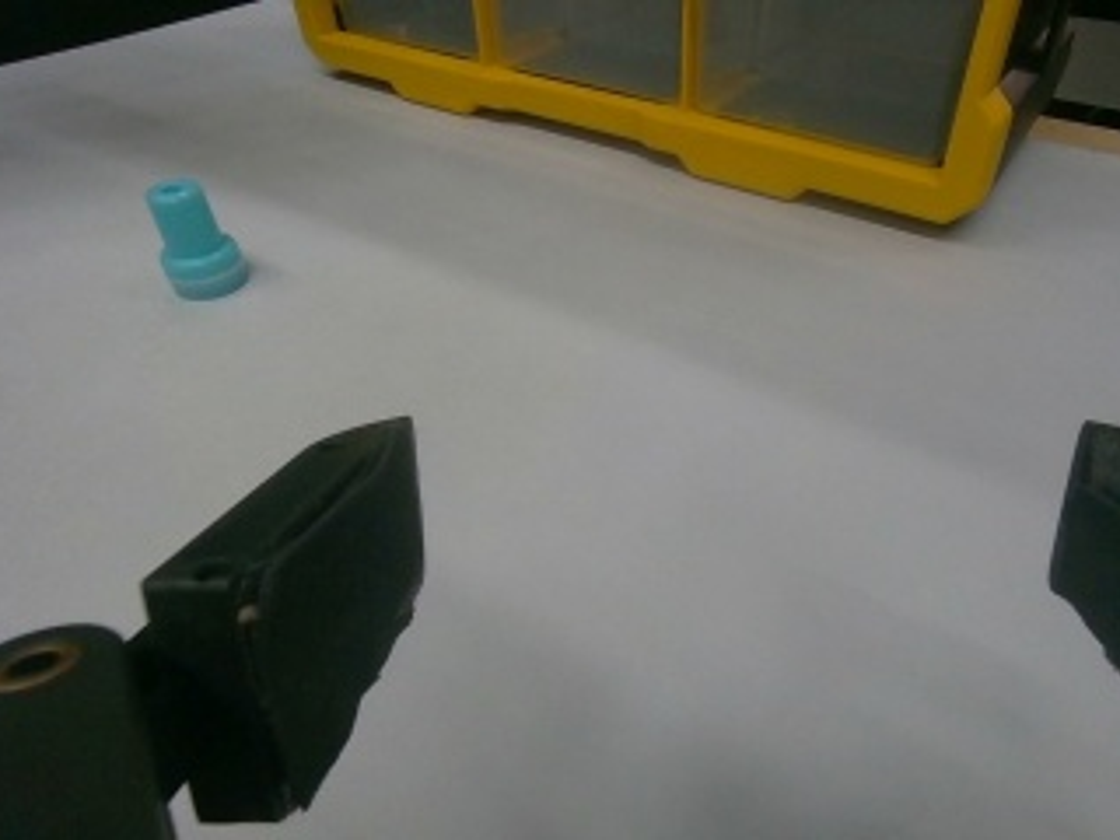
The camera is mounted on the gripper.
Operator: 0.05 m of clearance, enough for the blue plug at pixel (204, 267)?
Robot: Yes.
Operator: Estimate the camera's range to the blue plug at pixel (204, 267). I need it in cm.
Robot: In camera coordinates, the blue plug at pixel (204, 267) has a depth of 26.9 cm.
